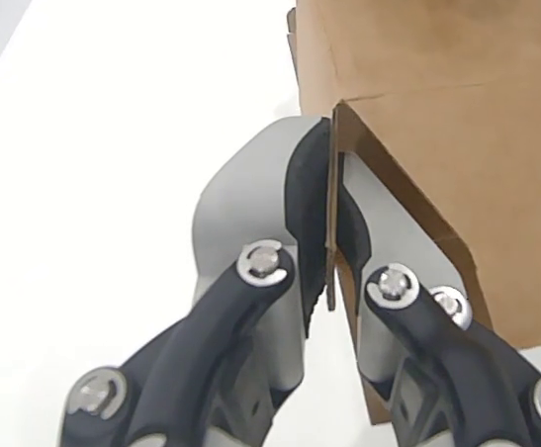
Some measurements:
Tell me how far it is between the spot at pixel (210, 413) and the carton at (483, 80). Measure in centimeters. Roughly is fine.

Around 11 cm.

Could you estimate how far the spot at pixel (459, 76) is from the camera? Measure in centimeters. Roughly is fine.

Close to 13 cm.

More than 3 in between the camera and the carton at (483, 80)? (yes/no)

yes

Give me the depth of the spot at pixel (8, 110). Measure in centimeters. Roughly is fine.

Looks like 47 cm.

